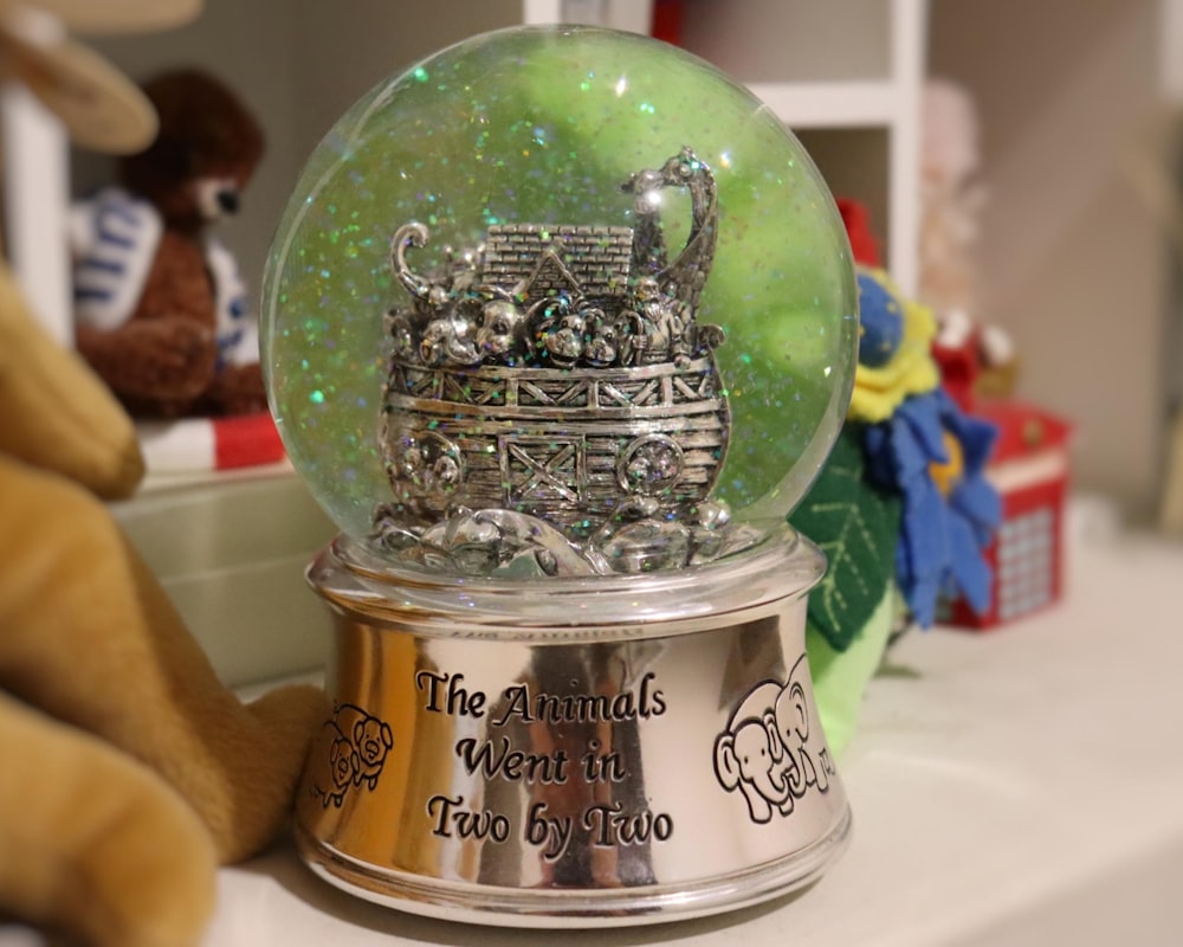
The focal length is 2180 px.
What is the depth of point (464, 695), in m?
0.37
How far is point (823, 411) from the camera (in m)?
0.40
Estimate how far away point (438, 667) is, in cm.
37.2
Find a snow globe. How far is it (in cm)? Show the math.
Position in the image: (561, 481)
Endpoints: (554, 33), (575, 921)
Size in the image = √((575 − 554)² + (921 − 33)²) = 888 px
Real size ≈ 15.5 cm
Depth = focal length × real size ÷ size in the image = 2180 × 15.5 ÷ 888 = 38.1 cm
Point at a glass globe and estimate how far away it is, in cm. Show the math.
Position in the image: (560, 310)
Endpoints: (262, 324), (853, 301)
Size in the image = √((853 − 262)² + (324 − 301)²) = 591 px
Real size ≈ 10.6 cm
Depth = focal length × real size ÷ size in the image = 2180 × 10.6 ÷ 591 = 39.1 cm
